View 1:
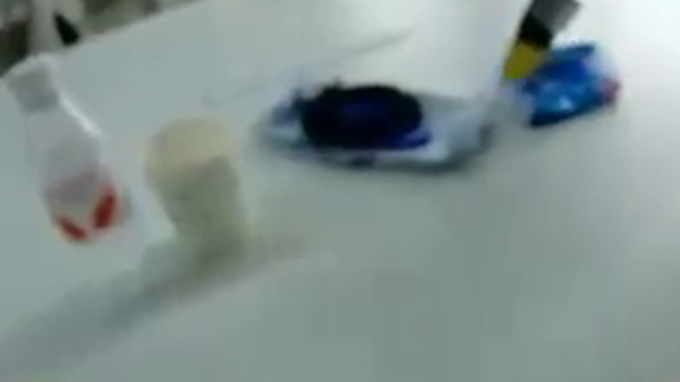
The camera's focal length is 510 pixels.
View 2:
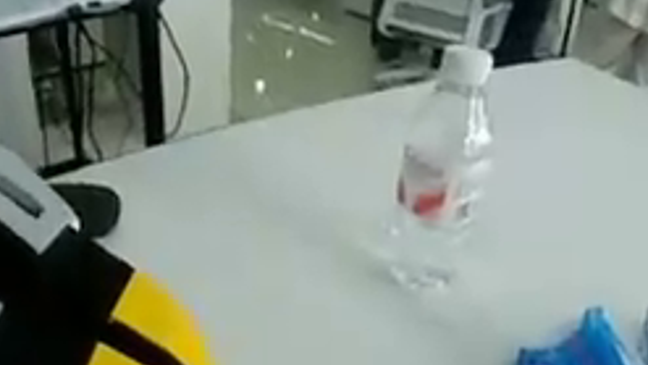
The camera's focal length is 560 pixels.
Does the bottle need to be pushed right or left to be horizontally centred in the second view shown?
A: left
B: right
A: left
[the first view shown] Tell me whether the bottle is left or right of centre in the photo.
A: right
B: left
B: left
